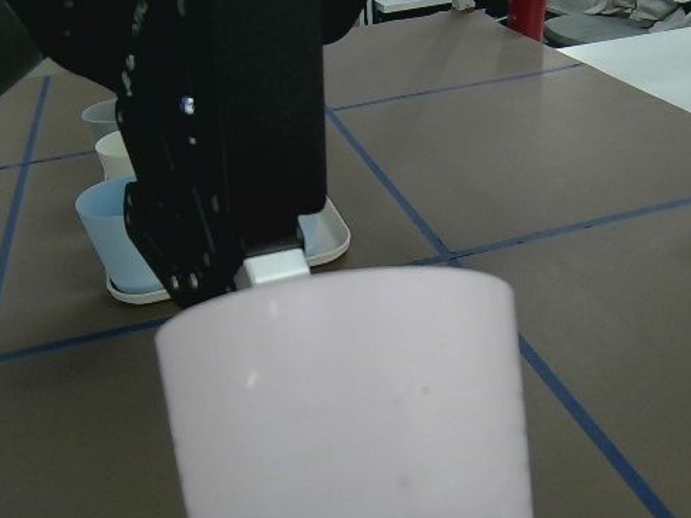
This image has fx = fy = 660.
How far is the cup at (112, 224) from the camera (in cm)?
56.2
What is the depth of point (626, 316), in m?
0.498
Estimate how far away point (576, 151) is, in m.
0.736
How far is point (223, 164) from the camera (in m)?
0.168
